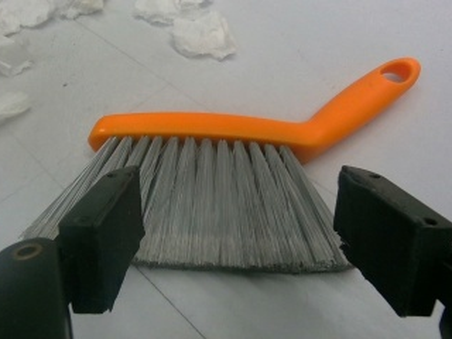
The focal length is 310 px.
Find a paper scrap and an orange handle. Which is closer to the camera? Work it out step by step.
Paper scrap: at (202, 37), depth ≈ 21.4 cm
Orange handle: at (362, 100), depth ≈ 17.4 cm
Comparison: 17.4 < 21.4
Closer to the camera: orange handle
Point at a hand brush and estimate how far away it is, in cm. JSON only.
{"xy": [238, 215], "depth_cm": 13.0}
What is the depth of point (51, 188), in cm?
15.8
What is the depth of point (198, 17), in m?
0.238
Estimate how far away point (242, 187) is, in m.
0.138
